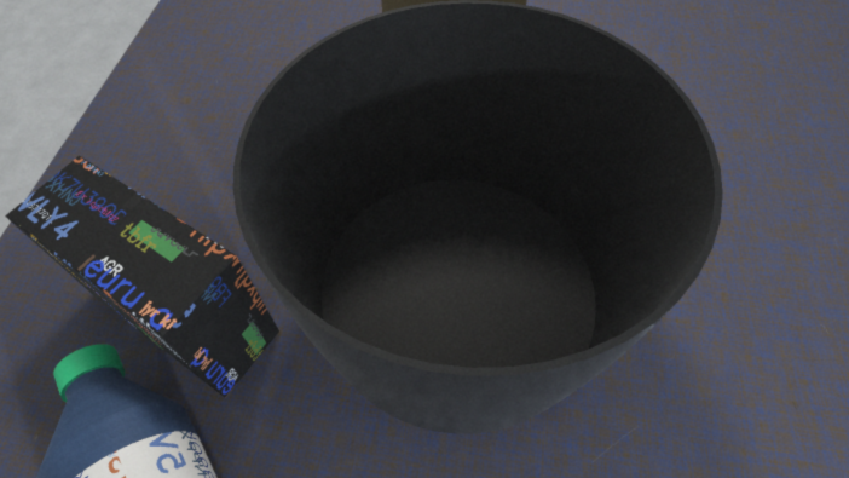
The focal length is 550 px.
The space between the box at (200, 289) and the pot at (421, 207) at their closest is 0.014 m.
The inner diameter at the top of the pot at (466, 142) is 0.186 m.
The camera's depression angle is 58 degrees.
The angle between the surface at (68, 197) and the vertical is 90 degrees.
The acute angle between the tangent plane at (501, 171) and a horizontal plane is 82 degrees.
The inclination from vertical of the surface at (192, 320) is 0 degrees.
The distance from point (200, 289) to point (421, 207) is 0.164 m.
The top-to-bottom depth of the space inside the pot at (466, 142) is 0.128 m.
